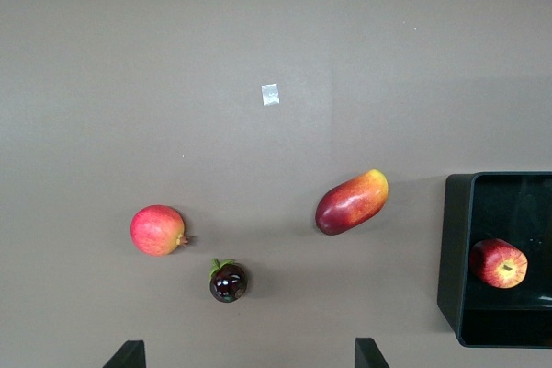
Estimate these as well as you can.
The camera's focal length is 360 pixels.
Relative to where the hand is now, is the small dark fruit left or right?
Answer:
Left
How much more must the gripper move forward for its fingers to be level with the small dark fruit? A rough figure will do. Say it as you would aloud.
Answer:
Thirty-seven centimetres
